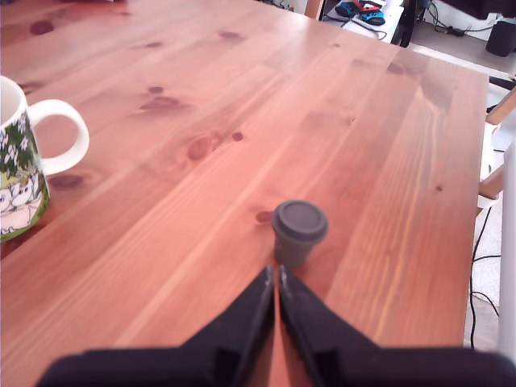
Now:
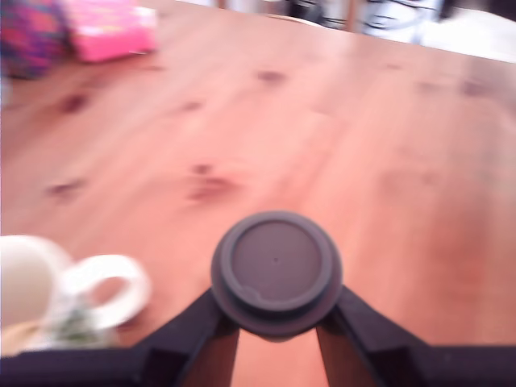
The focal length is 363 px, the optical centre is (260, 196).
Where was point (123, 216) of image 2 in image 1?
hidden
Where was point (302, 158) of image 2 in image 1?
[247, 94]
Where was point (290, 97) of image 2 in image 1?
[244, 52]
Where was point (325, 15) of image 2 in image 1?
hidden
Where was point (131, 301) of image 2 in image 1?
[77, 154]
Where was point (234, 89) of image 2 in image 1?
[195, 39]
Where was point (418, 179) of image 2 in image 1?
[339, 120]
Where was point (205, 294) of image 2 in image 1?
on the gripper
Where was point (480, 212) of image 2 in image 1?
[383, 146]
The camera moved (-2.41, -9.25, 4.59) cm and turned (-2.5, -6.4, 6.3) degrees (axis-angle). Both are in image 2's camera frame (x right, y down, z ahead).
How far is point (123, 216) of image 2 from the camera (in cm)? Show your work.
Same point in image 1: hidden, so can't triangulate
Depth by eye ≈ 30.6 cm
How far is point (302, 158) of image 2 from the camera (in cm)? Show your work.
Same point in image 1: (247, 94)
Lens distortion: small
With the camera's turn undone = (247, 94) rotated by (2.5, 6.4, -6.3) degrees = (275, 76)
Disparity in y = 76 - 158 = -82 px
Pixels from centre = 76 - 196 = -120 px
Depth = (focal length × move down - pixels from centre × move ahead) / disparity = (363 × (-9.25) - (-120) × 4.59) / (-82) = (-3357.75 - (-550.8)) / (-82) = -2806.95 / (-82) = 34.2 cm
